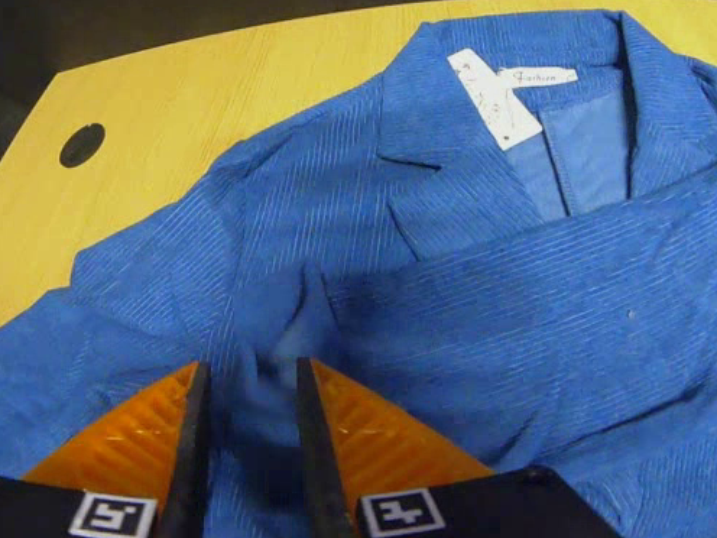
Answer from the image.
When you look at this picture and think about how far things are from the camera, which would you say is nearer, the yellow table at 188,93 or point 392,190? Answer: point 392,190
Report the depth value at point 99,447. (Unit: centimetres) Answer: 8.6 cm
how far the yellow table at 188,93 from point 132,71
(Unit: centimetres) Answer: 10.5 cm
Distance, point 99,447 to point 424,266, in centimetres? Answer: 17.9 cm
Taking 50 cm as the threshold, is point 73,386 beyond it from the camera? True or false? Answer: false
